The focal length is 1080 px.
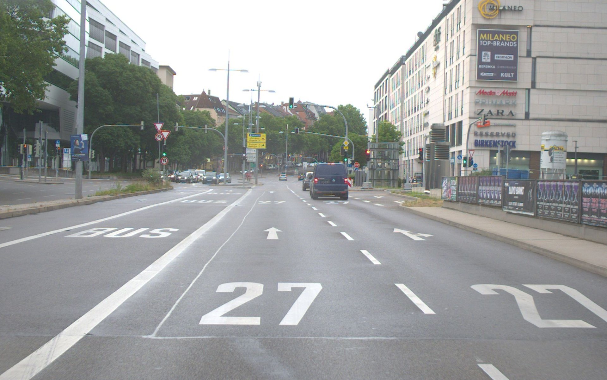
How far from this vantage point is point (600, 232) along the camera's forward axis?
21872 millimetres

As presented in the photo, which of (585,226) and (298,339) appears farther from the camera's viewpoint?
(585,226)

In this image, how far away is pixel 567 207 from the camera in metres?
24.2

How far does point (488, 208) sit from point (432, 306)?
22458 millimetres

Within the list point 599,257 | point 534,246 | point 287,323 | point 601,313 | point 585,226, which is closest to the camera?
point 287,323

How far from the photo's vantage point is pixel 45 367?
27.3 feet

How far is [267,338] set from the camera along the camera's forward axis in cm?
987

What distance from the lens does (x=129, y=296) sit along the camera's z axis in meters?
12.9

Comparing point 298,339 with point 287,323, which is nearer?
point 298,339

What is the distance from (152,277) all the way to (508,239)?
10845mm

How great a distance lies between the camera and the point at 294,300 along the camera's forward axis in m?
12.7

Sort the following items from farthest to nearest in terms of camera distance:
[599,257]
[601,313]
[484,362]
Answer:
[599,257] → [601,313] → [484,362]

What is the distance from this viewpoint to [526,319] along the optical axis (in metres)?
11.4

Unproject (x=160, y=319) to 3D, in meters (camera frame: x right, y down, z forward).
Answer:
(-1.44, 1.35, 11.10)

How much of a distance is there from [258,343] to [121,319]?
1.88m

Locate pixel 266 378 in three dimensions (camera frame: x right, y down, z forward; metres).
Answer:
(-0.26, 1.42, 8.05)

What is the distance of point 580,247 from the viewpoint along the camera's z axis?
20.5 meters

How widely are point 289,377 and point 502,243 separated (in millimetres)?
15947

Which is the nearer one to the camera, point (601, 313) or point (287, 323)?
point (287, 323)

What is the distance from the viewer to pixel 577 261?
59.2 feet

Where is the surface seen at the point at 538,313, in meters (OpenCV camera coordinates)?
(2.62, 1.40, 11.97)

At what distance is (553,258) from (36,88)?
62.1m

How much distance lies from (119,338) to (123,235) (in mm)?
14698
